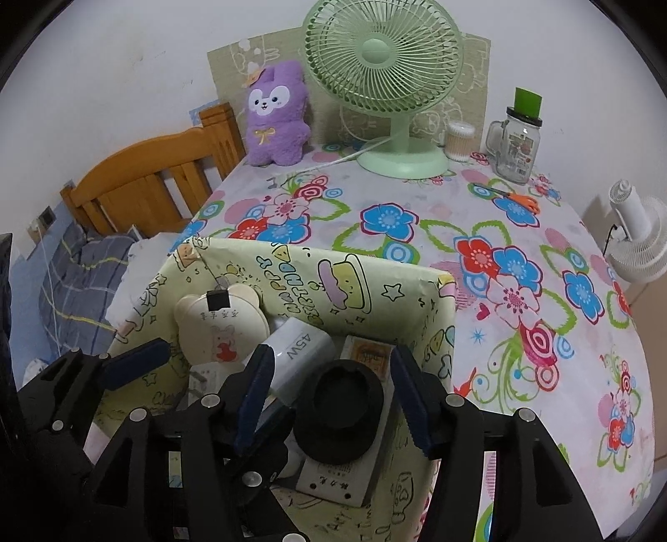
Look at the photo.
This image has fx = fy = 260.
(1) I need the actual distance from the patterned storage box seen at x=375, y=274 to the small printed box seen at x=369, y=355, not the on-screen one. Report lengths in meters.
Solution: 0.065 metres.
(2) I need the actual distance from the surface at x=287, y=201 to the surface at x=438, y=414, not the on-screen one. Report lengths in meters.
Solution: 0.355 metres.
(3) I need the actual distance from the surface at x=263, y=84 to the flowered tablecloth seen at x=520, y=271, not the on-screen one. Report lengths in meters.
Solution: 0.532 metres.
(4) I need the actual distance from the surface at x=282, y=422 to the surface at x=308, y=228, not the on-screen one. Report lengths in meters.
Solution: 0.258 metres.
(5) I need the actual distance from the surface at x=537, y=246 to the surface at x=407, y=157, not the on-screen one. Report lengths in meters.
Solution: 0.259 metres.
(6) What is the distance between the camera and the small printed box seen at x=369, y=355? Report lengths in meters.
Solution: 0.179 metres.
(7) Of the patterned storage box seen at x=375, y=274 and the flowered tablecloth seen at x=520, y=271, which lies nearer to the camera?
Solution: The patterned storage box.
